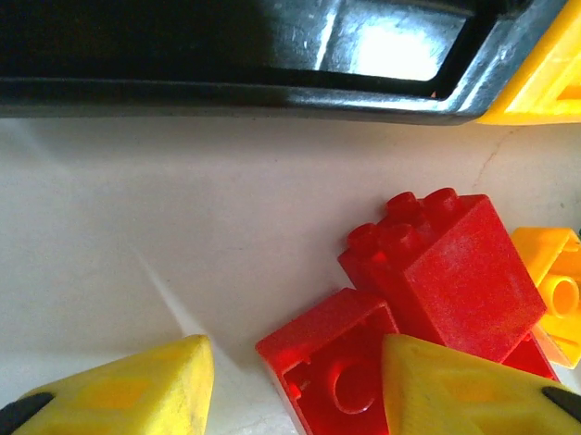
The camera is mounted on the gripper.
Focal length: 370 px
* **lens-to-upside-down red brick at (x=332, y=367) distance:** 8 centimetres
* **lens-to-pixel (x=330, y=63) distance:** 7 centimetres
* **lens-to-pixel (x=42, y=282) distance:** 8 centimetres
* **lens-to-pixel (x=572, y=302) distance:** 12 centimetres
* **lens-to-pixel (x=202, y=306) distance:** 10 centimetres
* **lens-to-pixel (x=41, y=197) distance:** 8 centimetres
